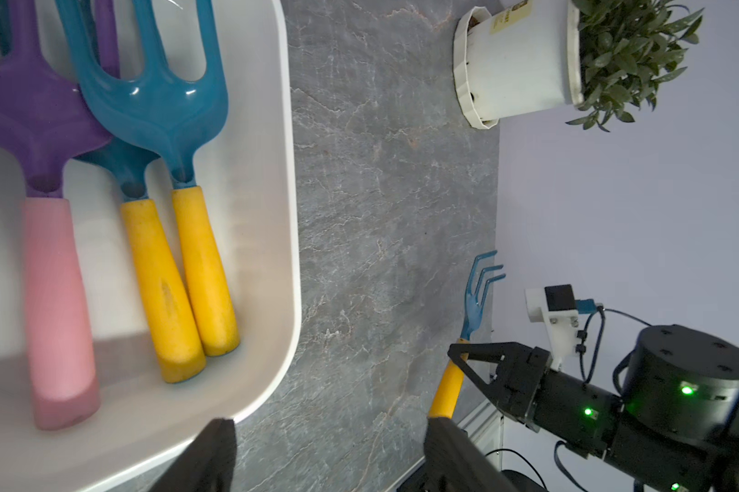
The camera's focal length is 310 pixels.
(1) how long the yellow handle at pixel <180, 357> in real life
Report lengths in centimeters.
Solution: 9.9
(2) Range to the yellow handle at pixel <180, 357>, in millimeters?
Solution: 179
